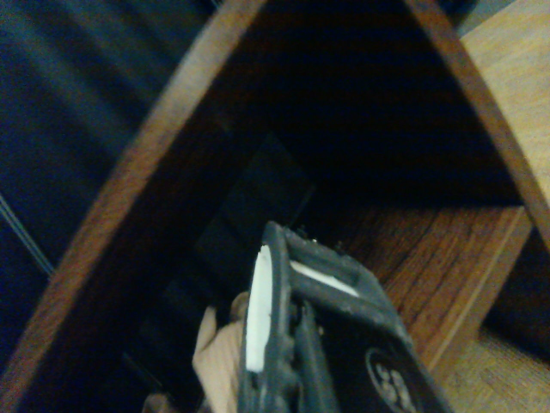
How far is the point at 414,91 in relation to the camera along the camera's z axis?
0.135m

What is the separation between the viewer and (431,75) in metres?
0.121

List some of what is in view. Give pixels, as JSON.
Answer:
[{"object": "tan shoe", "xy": [219, 362]}]

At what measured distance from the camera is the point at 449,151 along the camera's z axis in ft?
0.480

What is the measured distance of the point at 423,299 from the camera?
148 millimetres

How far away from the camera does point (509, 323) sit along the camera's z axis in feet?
0.627

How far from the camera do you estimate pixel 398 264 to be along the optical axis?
0.583 ft

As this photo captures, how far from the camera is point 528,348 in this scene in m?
0.178

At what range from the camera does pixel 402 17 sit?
11.1cm
